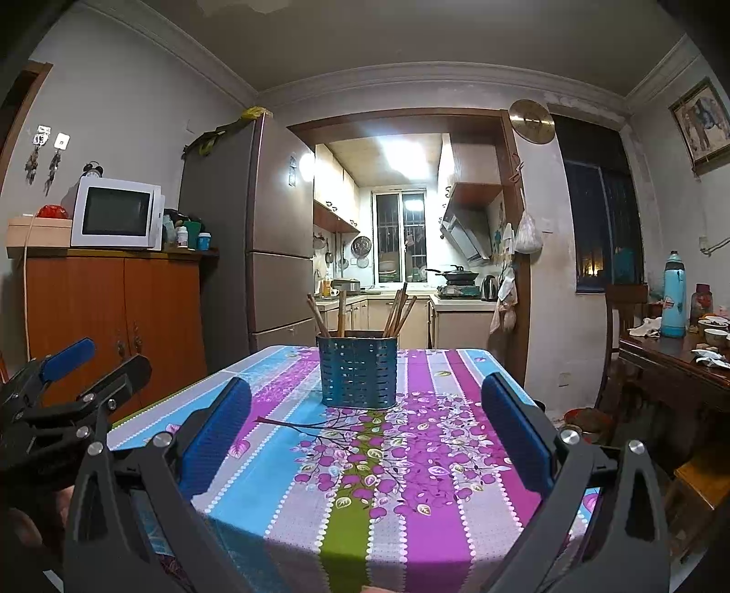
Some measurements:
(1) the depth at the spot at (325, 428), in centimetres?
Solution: Depth: 43.1 cm.
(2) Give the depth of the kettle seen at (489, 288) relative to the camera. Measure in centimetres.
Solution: Approximately 207.5 cm.
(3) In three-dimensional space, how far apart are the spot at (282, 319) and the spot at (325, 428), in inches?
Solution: The distance is about 37.4 in.
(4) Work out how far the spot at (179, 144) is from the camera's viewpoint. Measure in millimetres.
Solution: It's roughly 1165 mm from the lens.
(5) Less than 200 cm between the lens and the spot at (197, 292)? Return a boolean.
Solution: True
